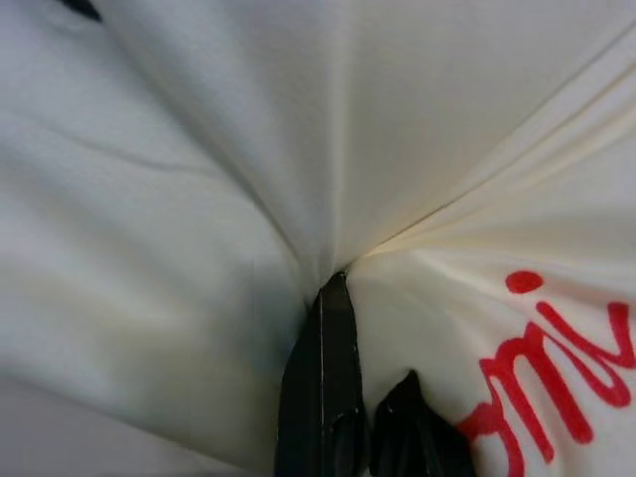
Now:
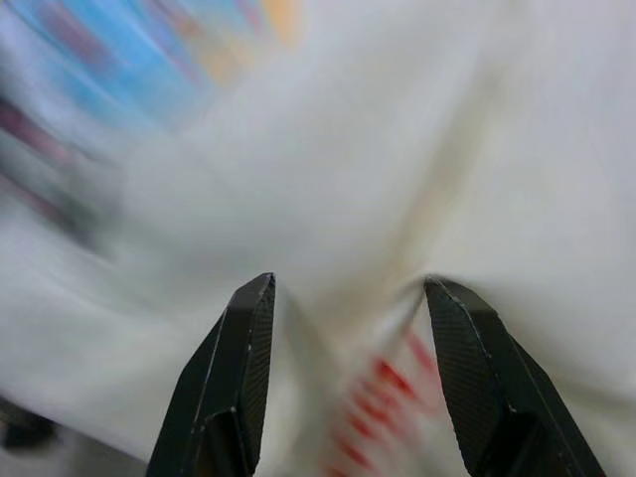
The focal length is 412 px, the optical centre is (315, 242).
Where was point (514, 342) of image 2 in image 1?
on the gripper
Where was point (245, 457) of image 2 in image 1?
on the gripper
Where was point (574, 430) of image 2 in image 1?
on the gripper
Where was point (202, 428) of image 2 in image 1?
on the gripper
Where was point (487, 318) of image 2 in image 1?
on the gripper
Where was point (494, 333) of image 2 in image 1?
on the gripper
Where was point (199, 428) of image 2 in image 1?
on the gripper
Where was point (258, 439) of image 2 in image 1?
on the gripper
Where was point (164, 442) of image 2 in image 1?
on the gripper
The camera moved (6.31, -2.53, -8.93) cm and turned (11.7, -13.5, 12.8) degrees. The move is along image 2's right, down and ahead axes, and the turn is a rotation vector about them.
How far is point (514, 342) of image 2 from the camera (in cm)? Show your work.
Same point in image 1: it moves with the camera, so can't triangulate
Depth ≈ 7.9 cm
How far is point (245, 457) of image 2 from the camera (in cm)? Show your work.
Same point in image 1: it moves with the camera, so can't triangulate
Depth ≈ 7.5 cm
